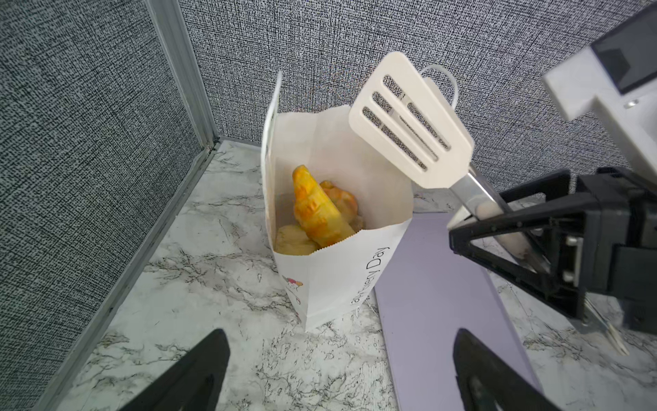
1. What distance separates the flat lavender tray @ x=444, y=284 from the camera? Answer in a sentence.
The range from the camera to the flat lavender tray @ x=444, y=284 is 49.0 centimeters.
2. What depth would a depth sensor at the camera report for the white paper bag @ x=341, y=274? Answer in a sentence.
The distance between the lens and the white paper bag @ x=341, y=274 is 26.1 centimeters.
3. What depth does the camera see the spot at x=262, y=262 at? Answer in a sentence.
The image puts the spot at x=262, y=262 at a depth of 46.6 centimeters.
4. Pick the farther one: the spot at x=507, y=274 or the spot at x=443, y=319. Answer in a sentence.
Looking at the spot at x=507, y=274 and the spot at x=443, y=319, the one further back is the spot at x=443, y=319.
5. How much distance separates the camera from the spot at x=604, y=362? Answer in a sentence.
Along the camera's viewing axis, the spot at x=604, y=362 is 45.3 centimeters out.
